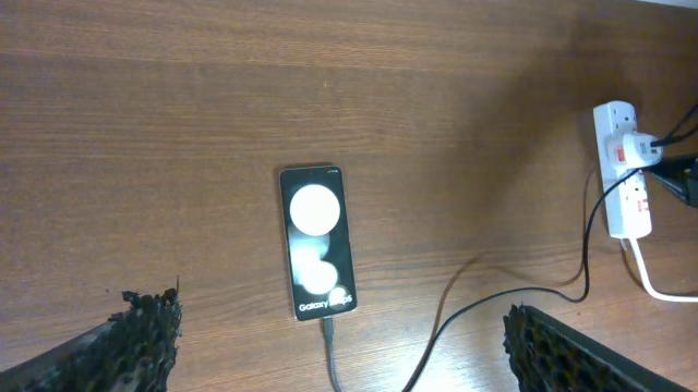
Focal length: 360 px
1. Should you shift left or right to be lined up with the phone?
Left
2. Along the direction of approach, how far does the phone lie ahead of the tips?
0.257 m
